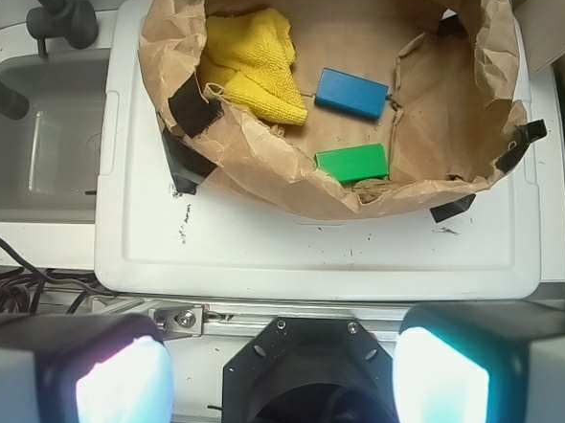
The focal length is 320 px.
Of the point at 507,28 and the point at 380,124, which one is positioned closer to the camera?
the point at 507,28

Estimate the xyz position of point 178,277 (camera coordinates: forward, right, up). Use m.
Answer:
(0.276, -0.093, -0.058)

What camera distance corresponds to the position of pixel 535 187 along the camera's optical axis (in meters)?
0.294

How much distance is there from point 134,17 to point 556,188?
0.454m

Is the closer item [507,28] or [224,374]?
[507,28]

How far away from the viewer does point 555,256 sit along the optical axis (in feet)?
0.948

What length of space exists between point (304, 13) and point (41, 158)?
12.18 inches

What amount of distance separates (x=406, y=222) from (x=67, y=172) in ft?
1.126

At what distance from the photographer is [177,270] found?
27.7 centimetres

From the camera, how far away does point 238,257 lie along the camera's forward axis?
0.921ft

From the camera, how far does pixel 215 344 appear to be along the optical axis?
295mm

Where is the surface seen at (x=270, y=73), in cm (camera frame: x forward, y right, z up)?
(27.2, -1.0, 11.9)

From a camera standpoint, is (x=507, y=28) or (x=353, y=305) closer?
(x=507, y=28)

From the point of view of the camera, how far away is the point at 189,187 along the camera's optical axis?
11.01 inches

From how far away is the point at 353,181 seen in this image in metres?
0.278

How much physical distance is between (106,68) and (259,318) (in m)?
0.293

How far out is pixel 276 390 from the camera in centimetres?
20.1

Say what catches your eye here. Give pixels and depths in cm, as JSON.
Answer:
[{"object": "flat bright blue rectangular block", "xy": [351, 92], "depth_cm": 28.2}, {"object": "white bench", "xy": [314, 256], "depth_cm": 28.2}, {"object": "flat green rectangular block", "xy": [351, 163], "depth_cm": 27.8}]
